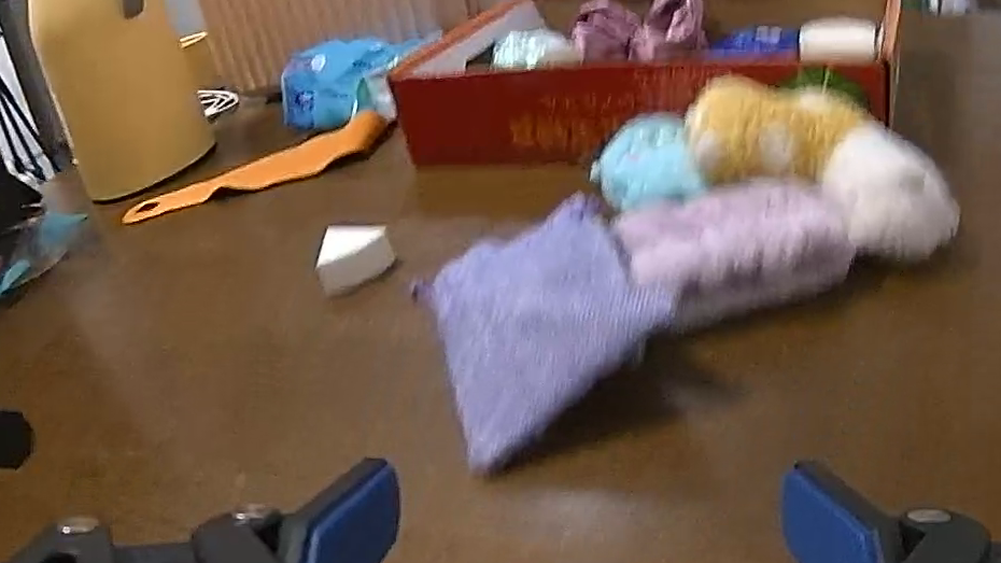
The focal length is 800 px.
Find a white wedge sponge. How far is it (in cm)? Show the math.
Location: (352, 257)
Edges: (316, 261), (395, 261)
Size in the image = 395 − 316 = 79 px
Actual size ≈ 4.4 cm
Depth = focal length × actual size ÷ size in the image = 800 × 4.4 ÷ 79 = 44.6 cm
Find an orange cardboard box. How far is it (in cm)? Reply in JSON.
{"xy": [483, 122], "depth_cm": 51.2}
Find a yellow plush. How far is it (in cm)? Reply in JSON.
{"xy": [764, 123], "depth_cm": 36.4}
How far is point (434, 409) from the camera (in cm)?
32.7
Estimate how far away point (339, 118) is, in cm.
65.5
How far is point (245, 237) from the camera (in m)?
0.51
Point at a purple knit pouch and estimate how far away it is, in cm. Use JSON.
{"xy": [538, 334], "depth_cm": 29.9}
